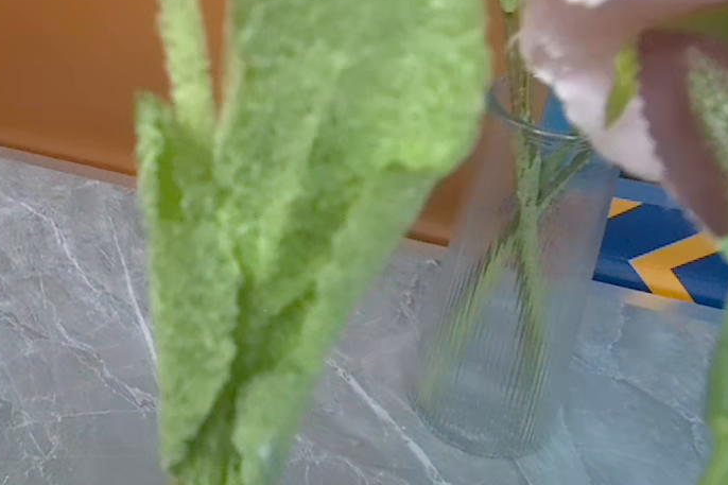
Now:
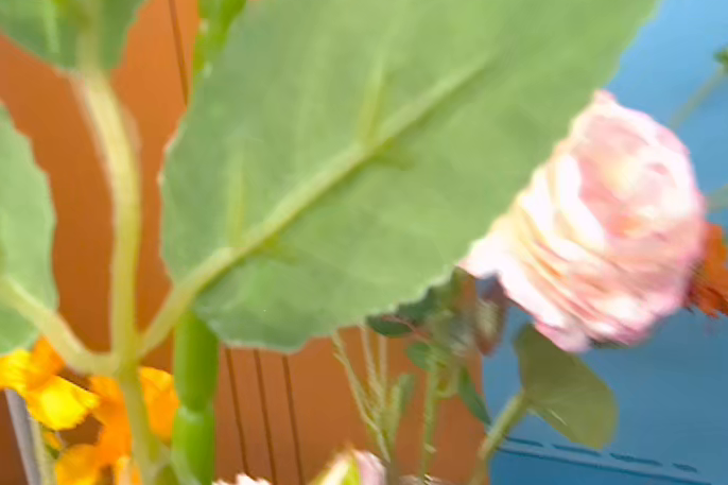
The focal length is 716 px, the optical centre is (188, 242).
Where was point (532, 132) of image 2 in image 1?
moved
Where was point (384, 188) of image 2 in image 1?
moved
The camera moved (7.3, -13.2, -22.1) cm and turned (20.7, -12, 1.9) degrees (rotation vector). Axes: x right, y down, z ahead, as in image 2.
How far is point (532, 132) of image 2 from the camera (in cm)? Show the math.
Match in image 1: it moved, so can't triangulate
Depth: about 6.7 cm
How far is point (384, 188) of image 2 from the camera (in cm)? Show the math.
Match in image 1: it moved, so can't triangulate
Depth: about 7.0 cm
